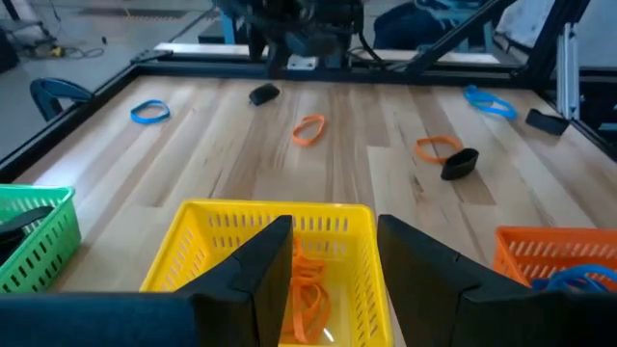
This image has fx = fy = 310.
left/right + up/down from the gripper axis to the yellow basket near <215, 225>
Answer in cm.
left: 9.0 centimeters, then down: 7.2 centimeters
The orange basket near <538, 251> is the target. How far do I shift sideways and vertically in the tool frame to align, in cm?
right: 16.6 centimeters, then down: 8.1 centimeters
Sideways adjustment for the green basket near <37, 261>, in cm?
left: 21.7 centimeters
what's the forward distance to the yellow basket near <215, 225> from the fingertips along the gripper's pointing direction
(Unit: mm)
134 millimeters
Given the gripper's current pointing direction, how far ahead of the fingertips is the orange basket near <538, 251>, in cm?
11.0 centimeters
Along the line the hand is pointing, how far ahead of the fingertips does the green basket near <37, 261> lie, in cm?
10.0 centimeters
